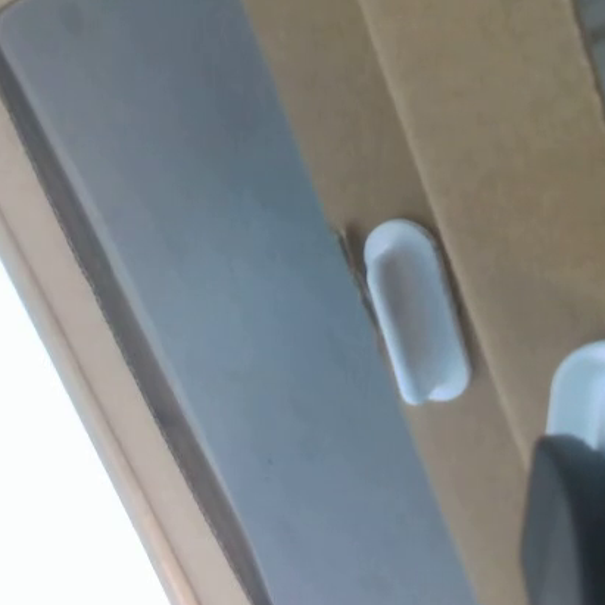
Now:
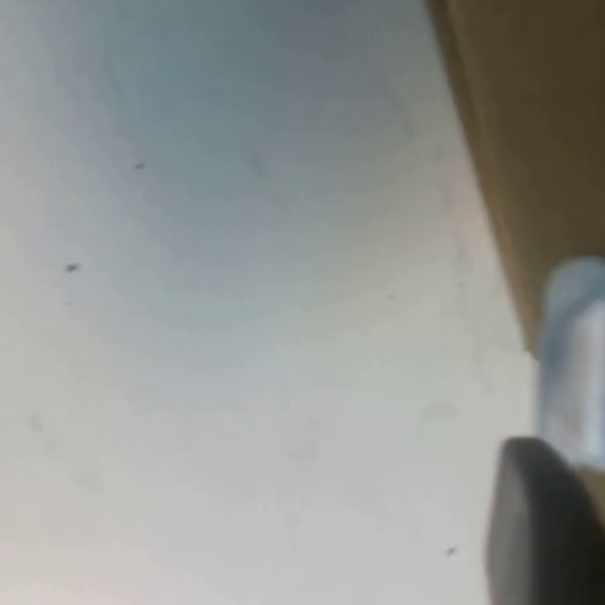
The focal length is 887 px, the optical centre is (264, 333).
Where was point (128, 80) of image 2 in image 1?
out of view
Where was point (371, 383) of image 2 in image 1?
out of view
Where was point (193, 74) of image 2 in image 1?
out of view
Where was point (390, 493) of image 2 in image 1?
out of view
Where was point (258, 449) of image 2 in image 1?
out of view
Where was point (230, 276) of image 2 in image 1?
out of view
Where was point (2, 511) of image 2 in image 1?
out of view
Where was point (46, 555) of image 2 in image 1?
out of view
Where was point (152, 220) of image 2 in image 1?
out of view
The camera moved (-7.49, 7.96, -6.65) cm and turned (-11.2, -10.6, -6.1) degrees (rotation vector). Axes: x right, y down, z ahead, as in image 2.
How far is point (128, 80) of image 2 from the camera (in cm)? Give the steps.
Match in image 1: out of view, so can't triangulate
Depth by eye ~ 25.9 cm
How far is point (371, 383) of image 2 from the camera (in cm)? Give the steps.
Match in image 1: out of view, so can't triangulate
Depth by eye ~ 32.7 cm
